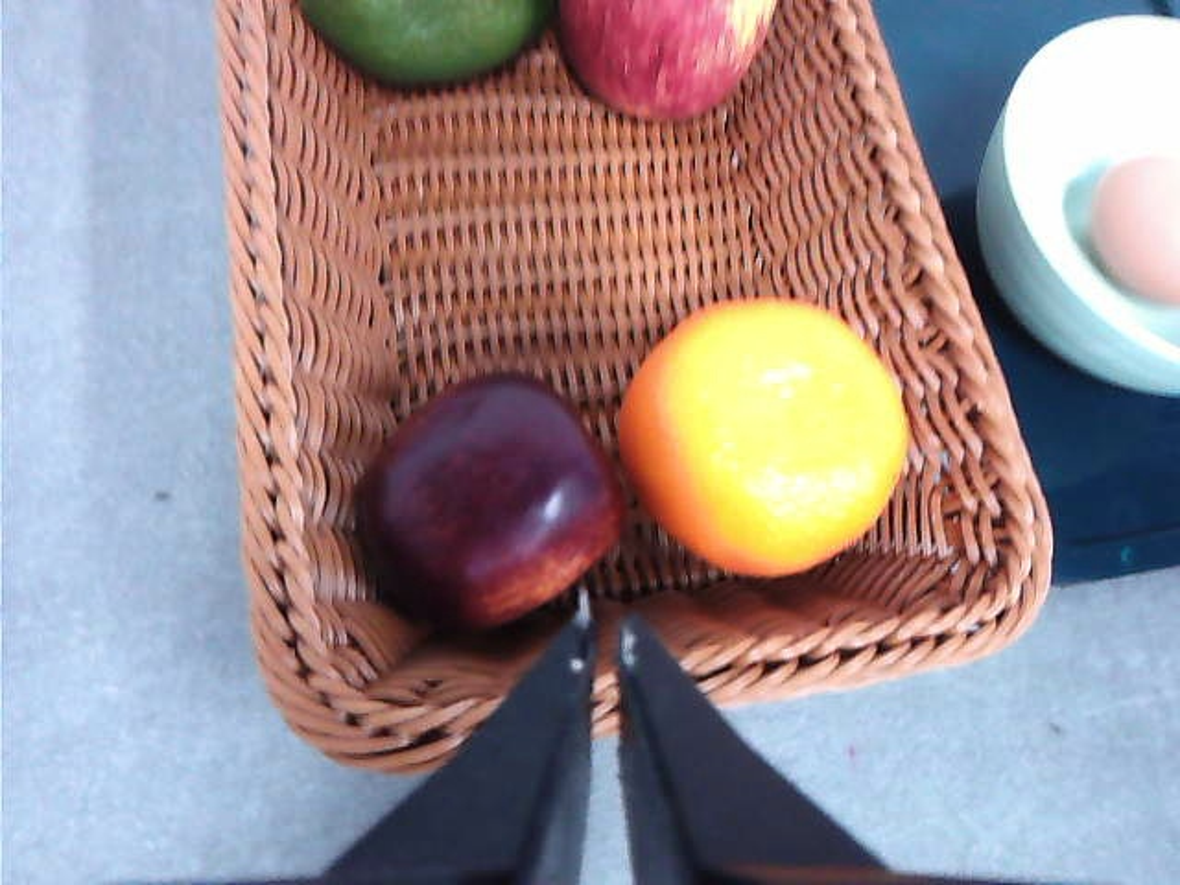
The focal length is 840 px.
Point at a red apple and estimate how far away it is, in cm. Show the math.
Position in the image: (489, 502)
Endpoints: (376, 576), (588, 435)
Size in the image = √((588 − 376)² + (576 − 435)²) = 255 px
Real size ≈ 6.2 cm
Depth = focal length × real size ÷ size in the image = 840 × 6.2 ÷ 255 = 20.4 cm
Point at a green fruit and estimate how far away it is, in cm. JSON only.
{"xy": [402, 41], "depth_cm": 26.3}
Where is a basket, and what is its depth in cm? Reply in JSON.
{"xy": [432, 238], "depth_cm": 27.9}
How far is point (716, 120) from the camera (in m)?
0.31
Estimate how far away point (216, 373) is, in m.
0.27
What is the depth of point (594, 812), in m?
0.24
